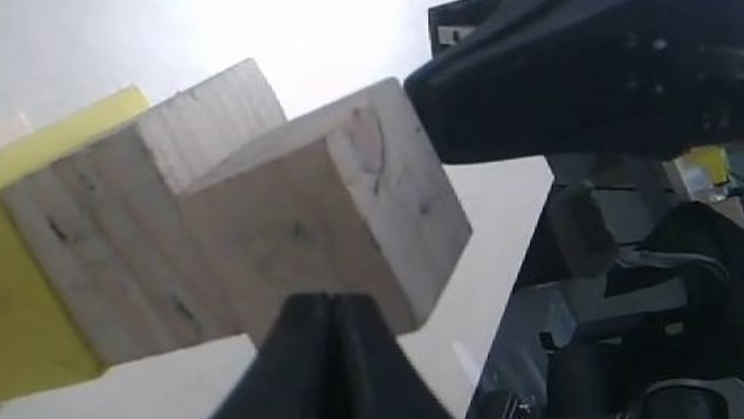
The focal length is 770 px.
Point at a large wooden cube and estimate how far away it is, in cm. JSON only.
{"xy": [339, 204], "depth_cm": 13.8}
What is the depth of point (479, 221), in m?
0.713
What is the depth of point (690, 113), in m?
0.183
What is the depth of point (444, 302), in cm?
61.7
